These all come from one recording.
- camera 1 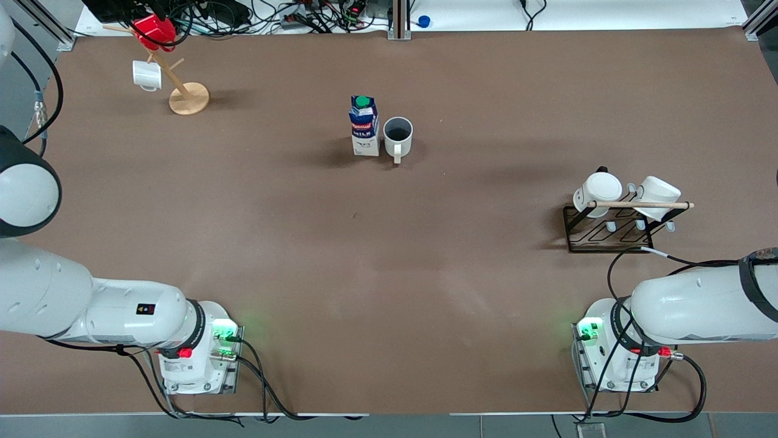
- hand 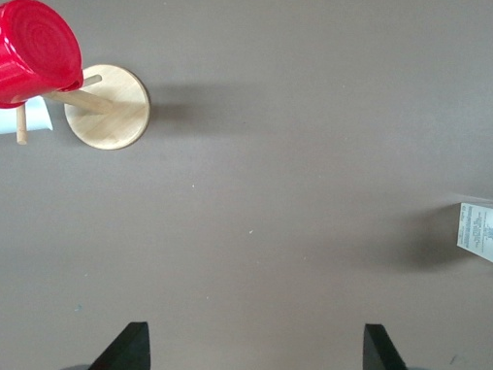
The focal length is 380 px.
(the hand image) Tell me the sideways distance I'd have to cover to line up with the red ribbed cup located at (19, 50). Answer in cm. left 17.6
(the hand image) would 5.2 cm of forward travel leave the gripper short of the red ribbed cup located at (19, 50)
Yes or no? Yes.
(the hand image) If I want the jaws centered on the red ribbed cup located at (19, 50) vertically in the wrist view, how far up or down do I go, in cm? up 16.3
